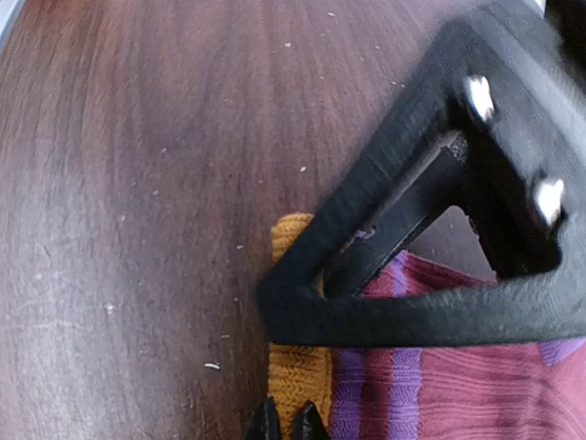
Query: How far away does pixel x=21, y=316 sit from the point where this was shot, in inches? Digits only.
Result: 3.1
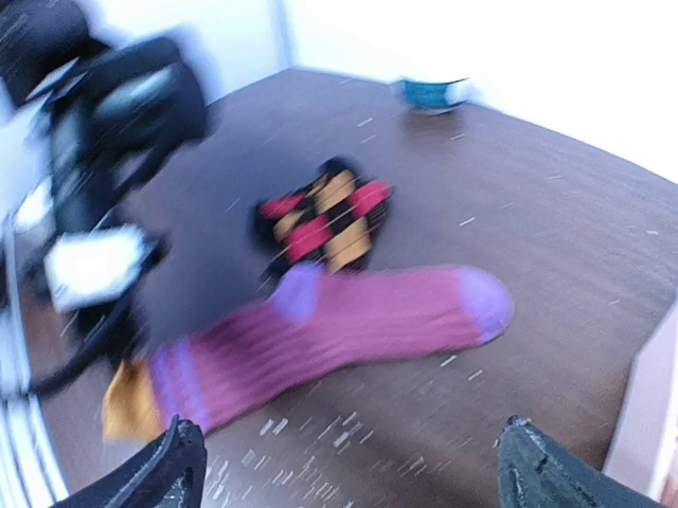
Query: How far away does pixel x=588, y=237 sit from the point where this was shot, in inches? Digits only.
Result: 11.8
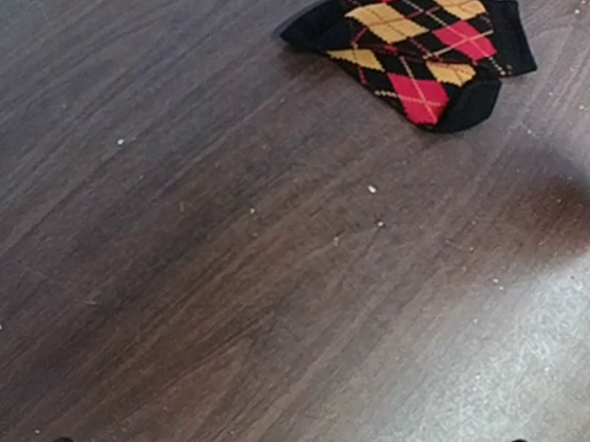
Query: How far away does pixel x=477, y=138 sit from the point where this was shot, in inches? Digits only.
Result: 12.1
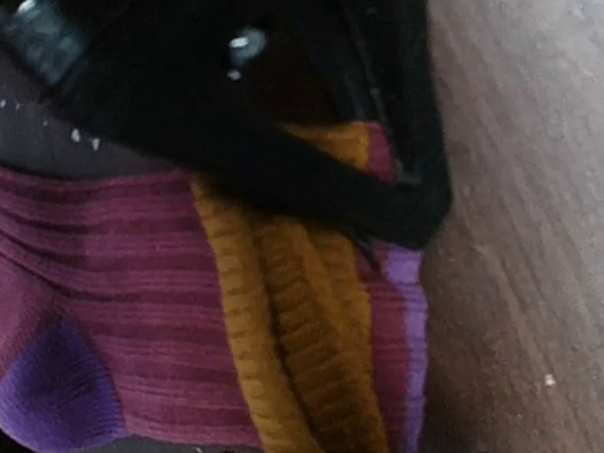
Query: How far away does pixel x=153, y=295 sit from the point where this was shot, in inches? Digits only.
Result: 5.4
